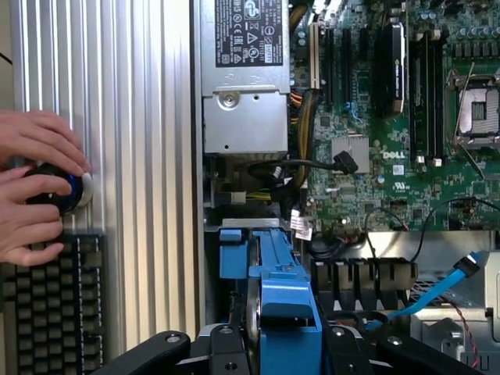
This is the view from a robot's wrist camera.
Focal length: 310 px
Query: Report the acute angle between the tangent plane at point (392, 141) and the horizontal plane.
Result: 1 degree
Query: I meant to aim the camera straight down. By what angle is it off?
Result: 3 degrees
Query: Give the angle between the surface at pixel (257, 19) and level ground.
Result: 2 degrees
